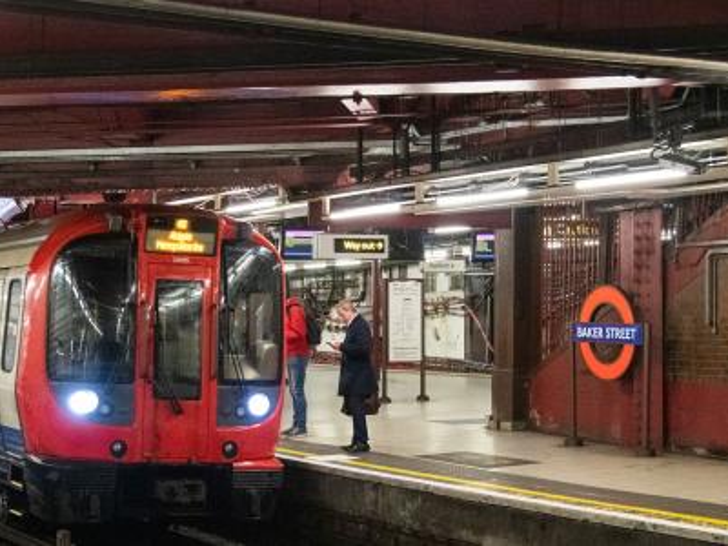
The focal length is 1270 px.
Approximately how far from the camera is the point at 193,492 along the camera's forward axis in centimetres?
946

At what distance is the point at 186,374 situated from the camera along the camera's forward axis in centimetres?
958

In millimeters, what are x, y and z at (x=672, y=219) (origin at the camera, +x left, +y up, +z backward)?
(-2913, 510, -12352)

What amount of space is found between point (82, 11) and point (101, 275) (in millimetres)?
3618

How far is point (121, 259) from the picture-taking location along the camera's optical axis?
948cm

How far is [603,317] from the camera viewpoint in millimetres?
13001

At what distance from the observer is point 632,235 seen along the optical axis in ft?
41.7

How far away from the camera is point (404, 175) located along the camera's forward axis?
10342mm

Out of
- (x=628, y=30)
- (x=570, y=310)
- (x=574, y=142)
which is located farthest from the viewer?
(x=570, y=310)

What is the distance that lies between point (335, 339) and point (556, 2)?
62.7ft

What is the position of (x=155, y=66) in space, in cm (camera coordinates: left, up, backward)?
(137, 136, -825)

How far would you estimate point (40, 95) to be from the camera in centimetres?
876

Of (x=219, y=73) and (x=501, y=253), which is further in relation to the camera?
(x=501, y=253)

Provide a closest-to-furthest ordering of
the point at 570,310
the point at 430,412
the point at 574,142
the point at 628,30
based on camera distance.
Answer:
the point at 628,30
the point at 574,142
the point at 570,310
the point at 430,412

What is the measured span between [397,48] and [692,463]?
6.15m

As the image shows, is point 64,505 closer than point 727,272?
Yes

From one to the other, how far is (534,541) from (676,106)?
3377 millimetres

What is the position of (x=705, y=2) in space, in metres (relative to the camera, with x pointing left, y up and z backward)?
(-2.16, 1.72, -8.32)

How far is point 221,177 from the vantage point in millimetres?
14721

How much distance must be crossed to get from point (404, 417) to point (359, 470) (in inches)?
199

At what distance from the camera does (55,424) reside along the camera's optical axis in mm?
9064

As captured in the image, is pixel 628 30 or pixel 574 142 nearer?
pixel 628 30

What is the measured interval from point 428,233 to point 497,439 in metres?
10.6
